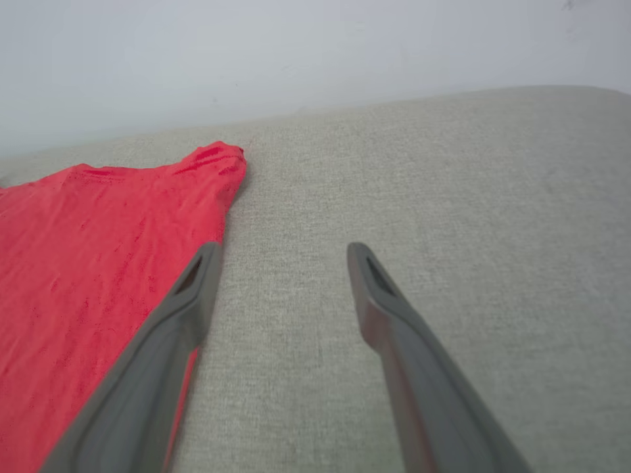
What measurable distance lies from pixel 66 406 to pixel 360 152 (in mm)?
258

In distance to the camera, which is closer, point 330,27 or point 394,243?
point 394,243

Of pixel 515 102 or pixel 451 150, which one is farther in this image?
pixel 515 102

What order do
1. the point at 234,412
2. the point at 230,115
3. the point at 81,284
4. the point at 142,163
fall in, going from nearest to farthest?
1. the point at 234,412
2. the point at 81,284
3. the point at 142,163
4. the point at 230,115

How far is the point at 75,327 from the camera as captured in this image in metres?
0.179

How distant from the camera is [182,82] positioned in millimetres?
437

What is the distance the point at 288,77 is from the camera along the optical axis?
0.444m

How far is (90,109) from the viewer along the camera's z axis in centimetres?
45.6

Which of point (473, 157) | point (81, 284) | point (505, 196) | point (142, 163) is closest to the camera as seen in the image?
point (81, 284)

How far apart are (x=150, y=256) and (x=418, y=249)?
17.4 centimetres

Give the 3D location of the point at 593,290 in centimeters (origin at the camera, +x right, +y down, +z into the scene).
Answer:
(14.9, 2.9, 18.4)

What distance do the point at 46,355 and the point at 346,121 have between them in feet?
0.971

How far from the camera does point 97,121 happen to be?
0.473 meters

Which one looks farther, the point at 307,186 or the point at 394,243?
the point at 307,186

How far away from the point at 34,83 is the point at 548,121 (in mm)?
639

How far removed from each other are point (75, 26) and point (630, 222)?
23.21 inches

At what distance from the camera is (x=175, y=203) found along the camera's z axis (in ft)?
0.778

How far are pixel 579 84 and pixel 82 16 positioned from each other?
67.7 cm

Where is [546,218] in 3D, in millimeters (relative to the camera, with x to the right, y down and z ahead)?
(145, -12, 215)

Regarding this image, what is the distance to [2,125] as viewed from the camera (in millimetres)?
462

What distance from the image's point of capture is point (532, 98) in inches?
12.46

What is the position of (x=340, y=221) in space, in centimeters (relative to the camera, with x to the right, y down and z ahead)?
(1.7, -1.0, 22.0)

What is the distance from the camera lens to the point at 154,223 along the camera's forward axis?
227 millimetres
